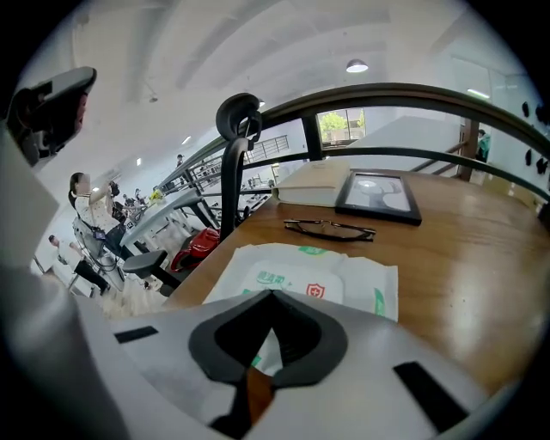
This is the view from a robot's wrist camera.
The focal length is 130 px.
what depth is pixel (x=269, y=205) at
Reply in plain English. Pixel (x=269, y=205) is at a depth of 332 mm.
Let me know the depth of pixel (x=348, y=216). Reply in plain English. The range from the camera to pixel (x=348, y=216) is 219 mm.
What is the direct line distance between pixel (x=345, y=229) and pixel (x=176, y=247)? Reply in plain English. Between pixel (x=345, y=229) and pixel (x=176, y=247), the distance is 2419 mm.
If you measured from the camera, would pixel (x=334, y=207) or pixel (x=176, y=247) be closer? Reply in plain English. Out of pixel (x=334, y=207) and pixel (x=176, y=247), closest to the camera is pixel (x=334, y=207).
I want to know how far pixel (x=163, y=244) is from the camera. Reply in plain English. Seen from the camera, pixel (x=163, y=244) lies at a depth of 2062 mm.
